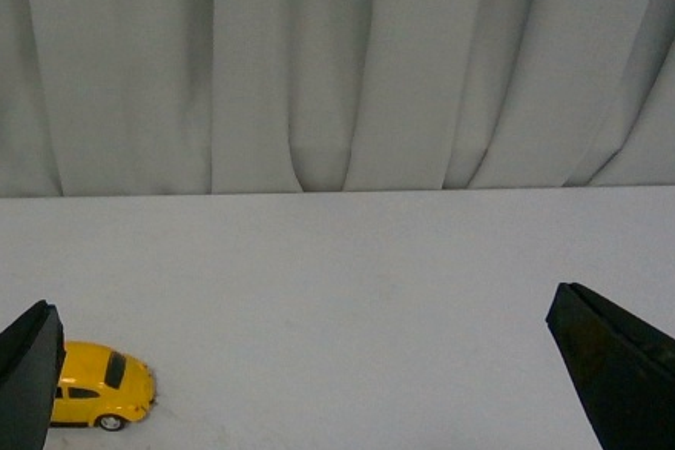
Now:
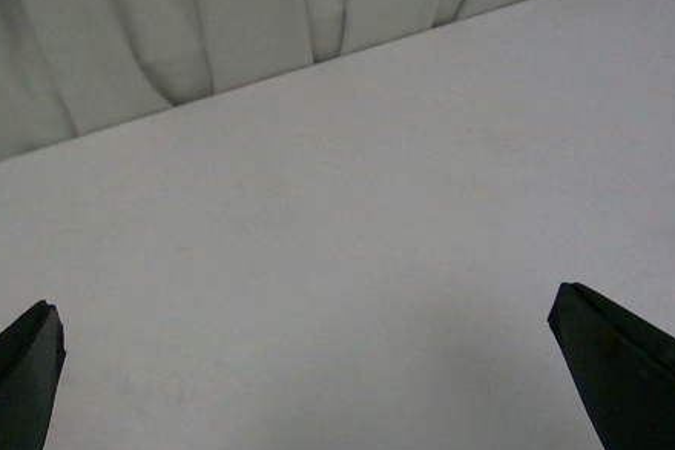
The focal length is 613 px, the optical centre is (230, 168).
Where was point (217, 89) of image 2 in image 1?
[346, 187]
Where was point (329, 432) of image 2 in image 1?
out of view
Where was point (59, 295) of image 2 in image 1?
[171, 332]
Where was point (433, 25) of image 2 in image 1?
[564, 184]
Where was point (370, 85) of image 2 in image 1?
[493, 224]
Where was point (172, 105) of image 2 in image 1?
[302, 190]
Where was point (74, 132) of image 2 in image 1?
[209, 189]
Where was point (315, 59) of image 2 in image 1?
[444, 185]
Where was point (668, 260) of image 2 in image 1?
out of view
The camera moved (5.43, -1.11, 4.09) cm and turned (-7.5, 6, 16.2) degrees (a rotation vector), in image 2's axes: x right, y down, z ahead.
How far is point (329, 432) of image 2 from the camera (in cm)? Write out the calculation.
Same point in image 1: out of view, so can't triangulate
Estimated depth ≈ 31.2 cm
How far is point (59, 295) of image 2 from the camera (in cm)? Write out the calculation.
Same point in image 1: (171, 332)
Lens distortion: small
Corrected for the turn = (171, 332) rotated by (7.5, -6, -16.2) degrees = (145, 269)
Shift in x = 145 − 59 = 86 px
Pixels from centre = 145 − 230 = -85 px
Depth = (focal length × move right − pixels from centre × move ahead) ÷ shift = (613 × 5.43 − (-85) × 4.09) ÷ 86 = (3328.59 − (-347.65)) ÷ 86 = 3676.24 ÷ 86 = 42.7 cm
